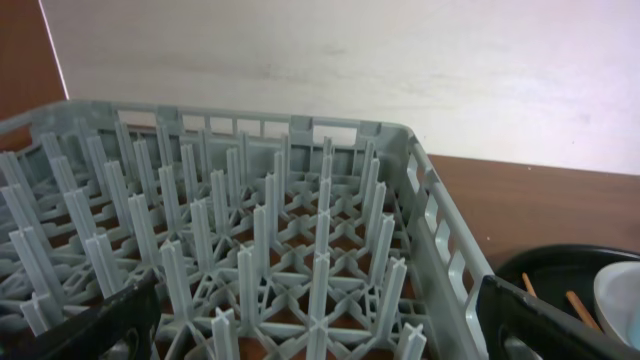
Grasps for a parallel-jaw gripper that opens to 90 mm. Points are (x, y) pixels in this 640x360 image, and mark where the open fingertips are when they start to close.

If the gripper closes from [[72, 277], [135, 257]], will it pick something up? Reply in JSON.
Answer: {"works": true}

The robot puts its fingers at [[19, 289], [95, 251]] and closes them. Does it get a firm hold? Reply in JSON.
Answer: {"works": false, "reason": "misses"}

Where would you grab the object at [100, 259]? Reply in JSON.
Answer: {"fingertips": [[70, 288], [139, 253]]}

